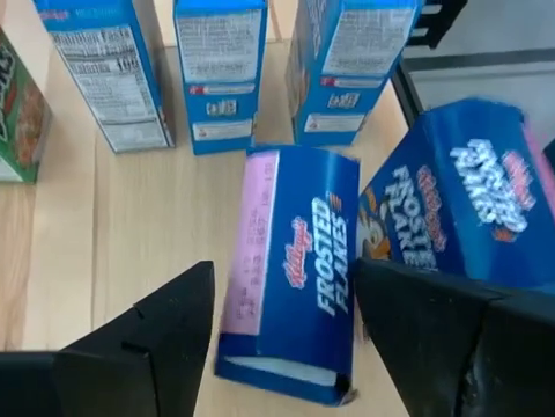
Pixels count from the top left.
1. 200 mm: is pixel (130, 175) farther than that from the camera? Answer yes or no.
Yes.
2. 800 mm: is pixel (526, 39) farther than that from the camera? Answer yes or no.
Yes.
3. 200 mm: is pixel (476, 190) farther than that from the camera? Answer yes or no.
No.
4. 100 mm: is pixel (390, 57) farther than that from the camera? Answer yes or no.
Yes.
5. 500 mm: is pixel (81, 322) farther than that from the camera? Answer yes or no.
No.
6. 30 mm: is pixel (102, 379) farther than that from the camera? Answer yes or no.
Yes.
